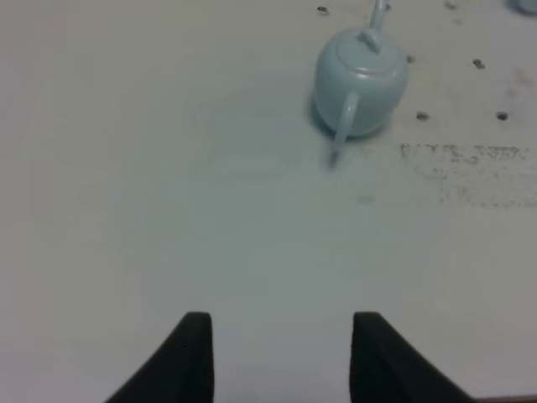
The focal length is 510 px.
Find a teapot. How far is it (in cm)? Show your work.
Location: (361, 80)
Edge pixels: (312, 94), (408, 67)
Apparent size = √((408 − 312)² + (94 − 67)²) = 100 px
Actual size ≈ 7.0 cm
Depth = focal length × actual size / apparent size = 510 × 7.0 / 100 = 35.7 cm
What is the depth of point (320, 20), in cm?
47.2
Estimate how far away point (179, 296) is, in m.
0.333
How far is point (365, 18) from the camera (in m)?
0.473
